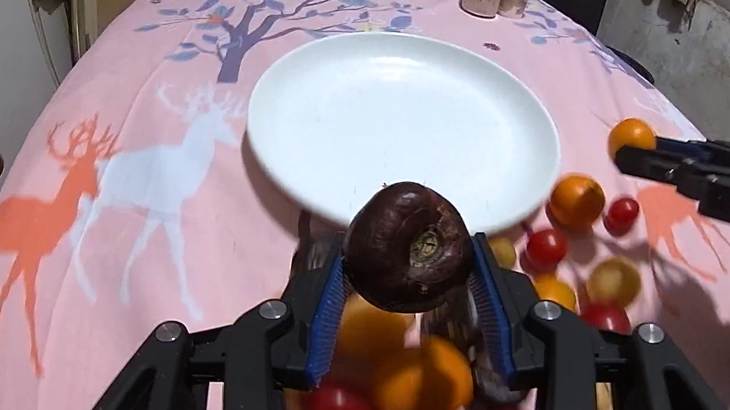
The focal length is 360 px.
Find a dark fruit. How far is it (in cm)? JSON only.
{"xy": [407, 246], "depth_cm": 10.2}
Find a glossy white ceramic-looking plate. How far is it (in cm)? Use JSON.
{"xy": [403, 121], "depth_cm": 31.4}
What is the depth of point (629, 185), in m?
0.30
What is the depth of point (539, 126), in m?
0.31
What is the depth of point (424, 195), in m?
0.11
